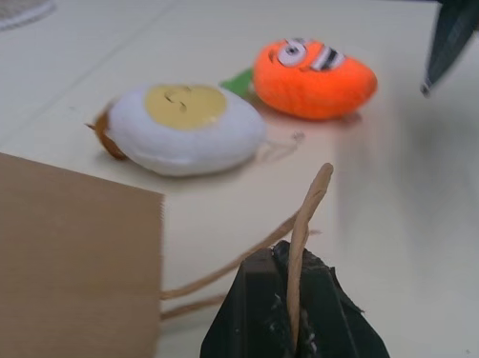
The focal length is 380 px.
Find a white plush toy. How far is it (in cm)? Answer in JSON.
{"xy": [178, 130], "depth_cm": 20.3}
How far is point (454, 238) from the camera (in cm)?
19.9
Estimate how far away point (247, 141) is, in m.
0.22
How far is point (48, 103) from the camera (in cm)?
30.6
